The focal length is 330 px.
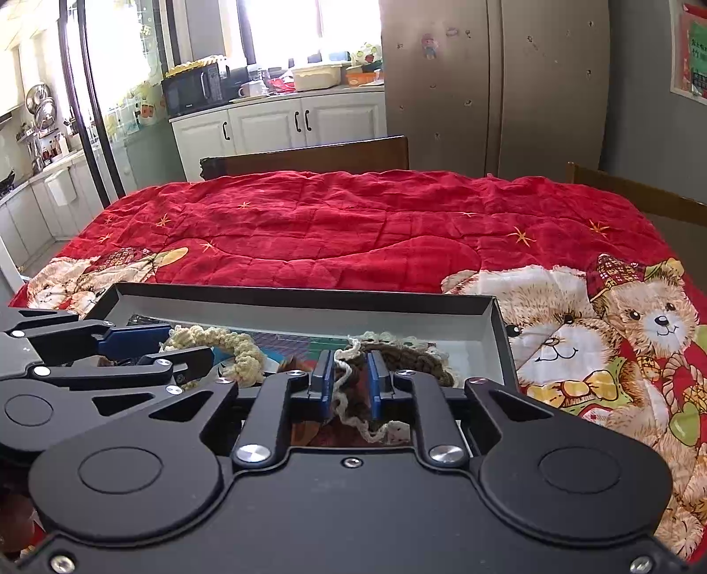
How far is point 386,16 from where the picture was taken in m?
0.883

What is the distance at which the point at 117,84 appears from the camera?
1308 mm

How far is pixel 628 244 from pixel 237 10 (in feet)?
7.785

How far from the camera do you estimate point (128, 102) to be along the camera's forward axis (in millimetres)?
1435

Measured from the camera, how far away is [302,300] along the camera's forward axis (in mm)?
220

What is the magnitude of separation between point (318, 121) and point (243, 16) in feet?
3.544

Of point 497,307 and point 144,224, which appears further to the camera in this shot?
point 144,224

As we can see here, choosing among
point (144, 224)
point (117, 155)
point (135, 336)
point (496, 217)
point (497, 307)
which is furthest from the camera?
point (117, 155)

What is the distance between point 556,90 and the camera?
89.3 centimetres

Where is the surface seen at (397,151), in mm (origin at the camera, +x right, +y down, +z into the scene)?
(86, -233, 575)

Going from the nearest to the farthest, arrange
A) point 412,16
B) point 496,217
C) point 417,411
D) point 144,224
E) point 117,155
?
point 417,411 < point 496,217 < point 144,224 < point 412,16 < point 117,155

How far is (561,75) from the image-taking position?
2.787 feet

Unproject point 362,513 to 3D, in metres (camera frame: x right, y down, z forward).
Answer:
(0.002, 0.036, 0.041)

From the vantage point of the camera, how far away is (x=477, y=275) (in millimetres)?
269

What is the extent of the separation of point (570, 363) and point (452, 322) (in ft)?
0.306

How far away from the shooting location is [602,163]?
1036 millimetres

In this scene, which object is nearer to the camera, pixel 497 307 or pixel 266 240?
pixel 497 307

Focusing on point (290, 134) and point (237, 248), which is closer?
point (237, 248)

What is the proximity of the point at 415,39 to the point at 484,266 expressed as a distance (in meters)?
1.052

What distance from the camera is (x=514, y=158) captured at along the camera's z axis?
109.4 cm

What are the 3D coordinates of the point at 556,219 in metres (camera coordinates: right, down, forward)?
(0.240, -0.068, 0.329)

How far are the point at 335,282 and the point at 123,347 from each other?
174 millimetres

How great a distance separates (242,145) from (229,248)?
5.193ft
